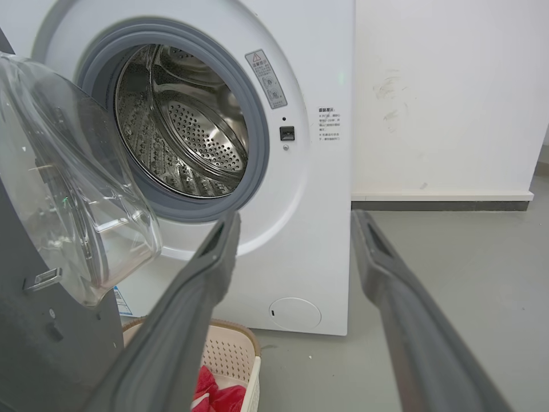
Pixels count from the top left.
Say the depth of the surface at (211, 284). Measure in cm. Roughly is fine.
Maybe 9 cm.
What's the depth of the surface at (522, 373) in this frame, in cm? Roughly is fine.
About 53 cm from the camera.
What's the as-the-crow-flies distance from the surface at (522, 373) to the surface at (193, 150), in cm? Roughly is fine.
101 cm or so.
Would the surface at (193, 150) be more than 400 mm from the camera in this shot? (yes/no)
Yes
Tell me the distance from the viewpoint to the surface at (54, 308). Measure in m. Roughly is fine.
Around 0.21 m.
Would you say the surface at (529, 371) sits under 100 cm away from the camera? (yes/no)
Yes
